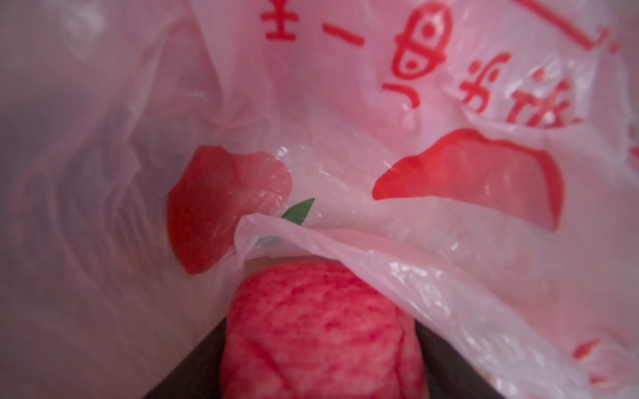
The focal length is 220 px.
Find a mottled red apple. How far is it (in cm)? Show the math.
Pixel: (321, 331)
Endpoints: (226, 329), (414, 329)
Apparent size = 414 - 226 = 188 px
Real size ≈ 5.9 cm
Distance = focal length * real size / apparent size = 220 * 5.9 / 188 = 6.9 cm
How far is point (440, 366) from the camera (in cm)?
6.6
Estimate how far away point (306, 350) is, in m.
0.06
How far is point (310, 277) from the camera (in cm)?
7.4
